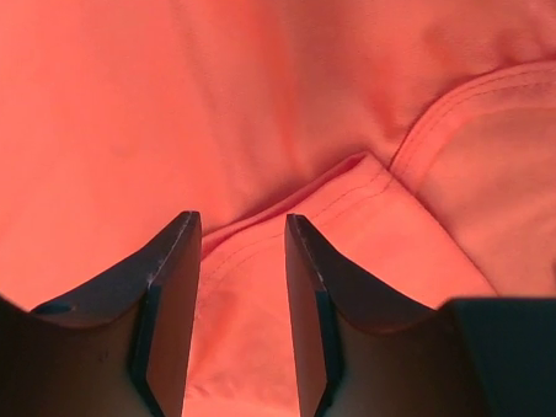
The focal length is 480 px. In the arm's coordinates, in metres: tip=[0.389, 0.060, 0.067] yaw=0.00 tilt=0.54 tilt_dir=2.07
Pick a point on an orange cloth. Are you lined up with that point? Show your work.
Orange cloth: at (101, 52)
Going straight down, the gripper lands at: (278, 158)
Offset right in the image ≈ -0.074 m
Offset up in the image ≈ 0.039 m
Image right, in the arm's axes = (cos(yaw), sin(yaw)) = (cos(0.00), sin(0.00)) = (1.000, 0.000)
Image up, in the arm's axes = (-sin(yaw), cos(yaw)) = (0.000, 1.000)
Move = offset right × image right + offset up × image up = -0.074 × (1.000, 0.000) + 0.039 × (0.000, 1.000) = (-0.074, 0.039) m
New position = tip + move = (0.389, 0.060) + (-0.074, 0.039) = (0.315, 0.099) m
Length of the move = √((-0.074)² + 0.039²) = 0.084 m
Lined up (within 0.02 m)? 0.084 ≥ 0.02, so no
